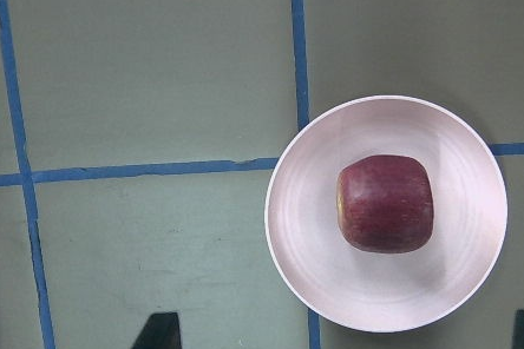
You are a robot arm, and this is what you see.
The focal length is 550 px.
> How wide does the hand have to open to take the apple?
The breadth of the apple is about 2.7 inches.
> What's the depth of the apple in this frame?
Looking through the camera, the apple is about 15.4 inches away.
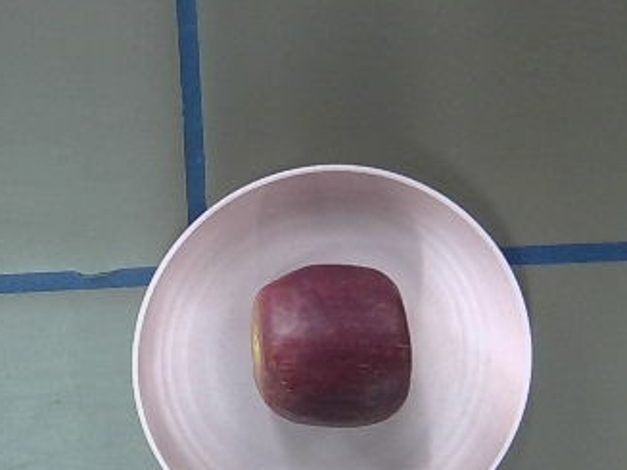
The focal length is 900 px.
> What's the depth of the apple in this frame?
Looking through the camera, the apple is about 15.2 inches away.
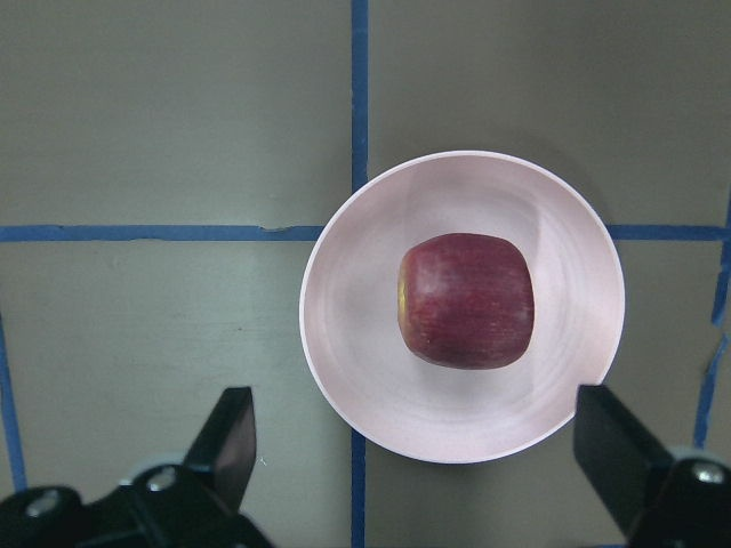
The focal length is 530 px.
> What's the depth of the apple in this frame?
Looking through the camera, the apple is about 10.4 inches away.
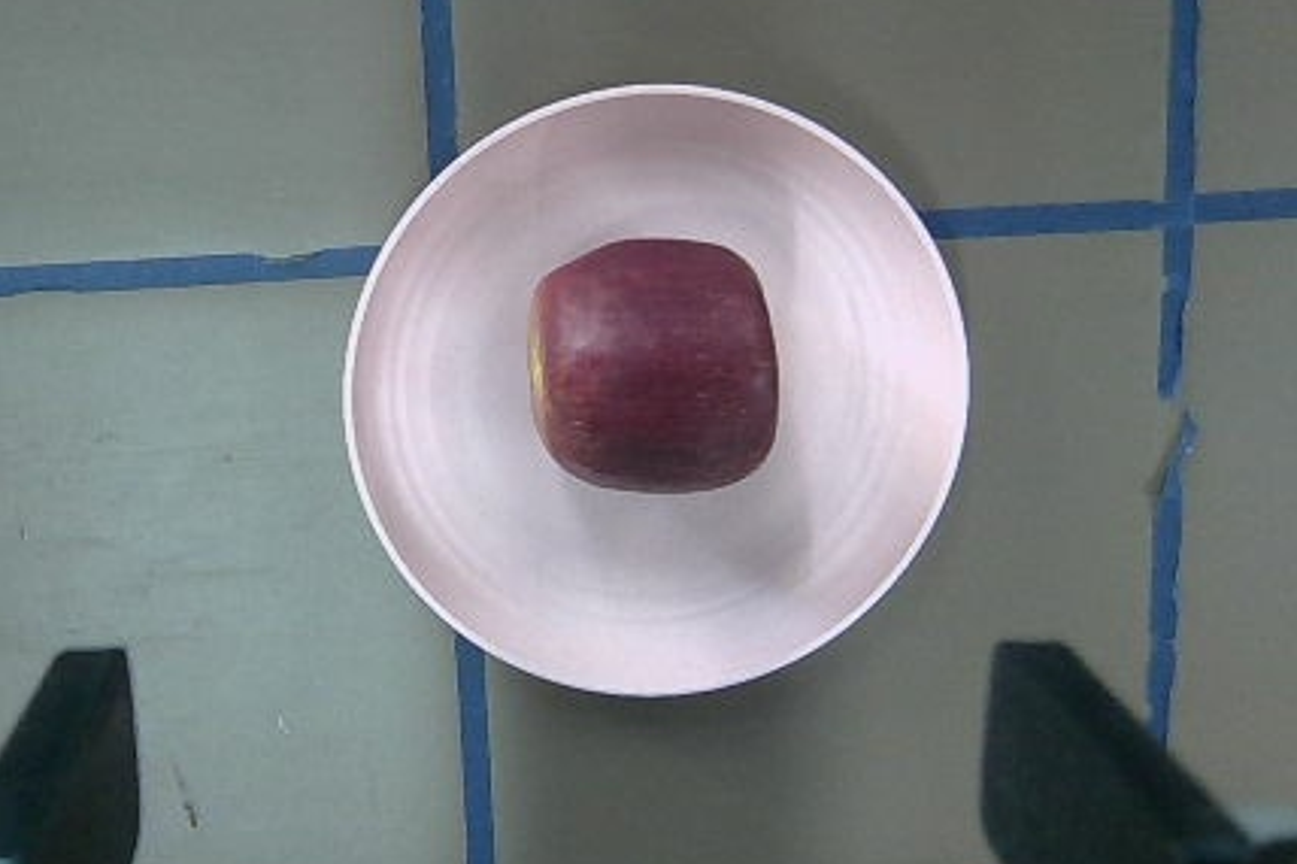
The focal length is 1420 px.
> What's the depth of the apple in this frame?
Looking through the camera, the apple is about 15.3 inches away.
